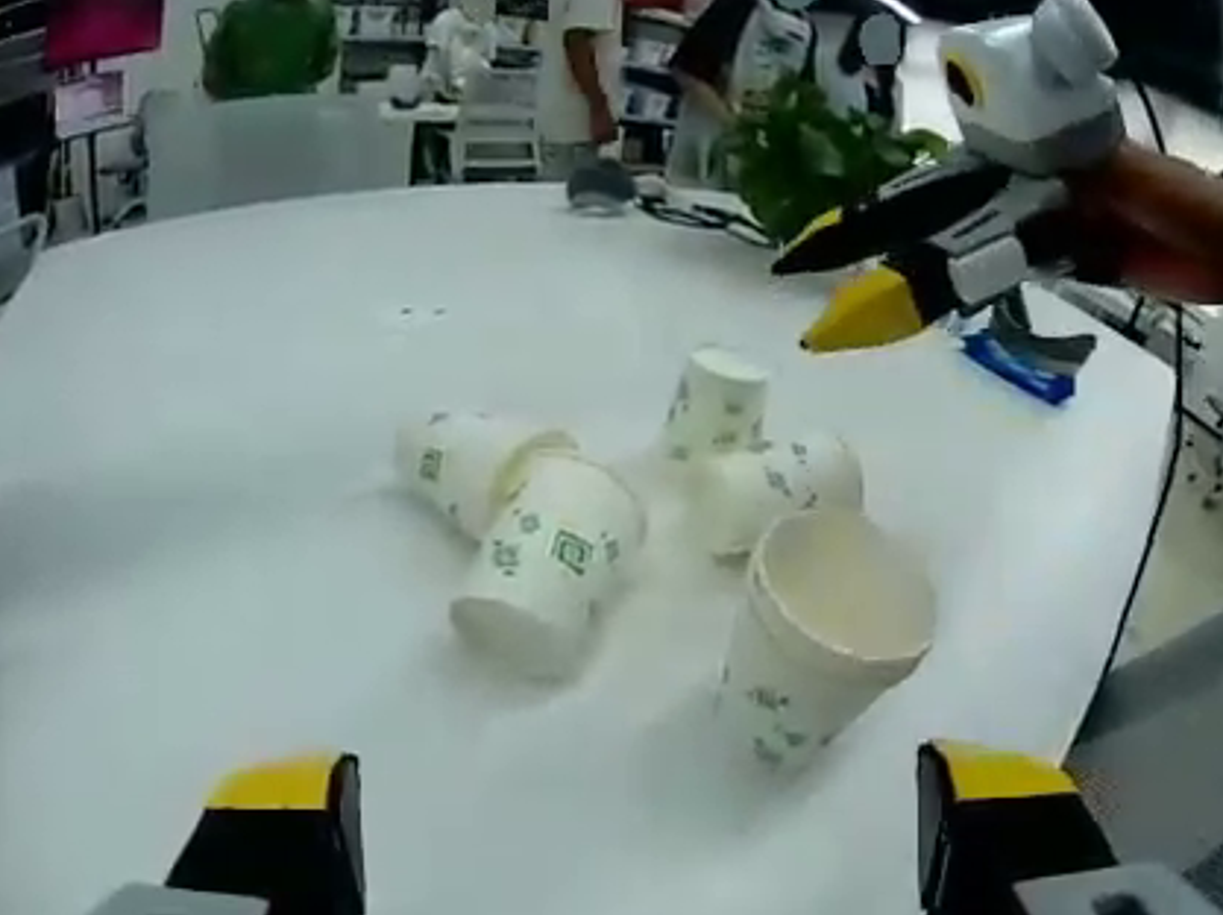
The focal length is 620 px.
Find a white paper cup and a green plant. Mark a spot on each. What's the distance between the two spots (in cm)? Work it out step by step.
White paper cup: at (555, 555), depth ≈ 25.5 cm
Green plant: at (805, 159), depth ≈ 72.2 cm
Offset across the image ≈ 51.2 cm
Depth offset = 72.2 − 25.5 = 46.7 cm
Distance = √(offset across the image² + depth offset²) = √(51.2² + 46.7²) = 69.3 cm
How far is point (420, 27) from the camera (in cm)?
360.9
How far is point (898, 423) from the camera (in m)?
0.555
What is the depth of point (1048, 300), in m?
1.468
